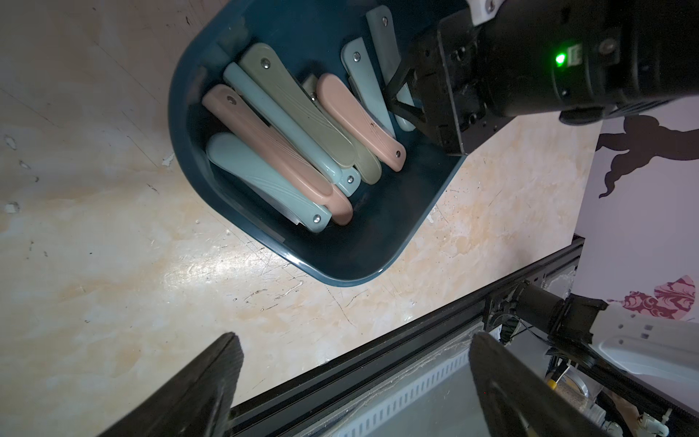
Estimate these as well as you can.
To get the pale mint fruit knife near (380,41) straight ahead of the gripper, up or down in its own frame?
up
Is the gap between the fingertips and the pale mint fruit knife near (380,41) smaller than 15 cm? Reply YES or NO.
NO
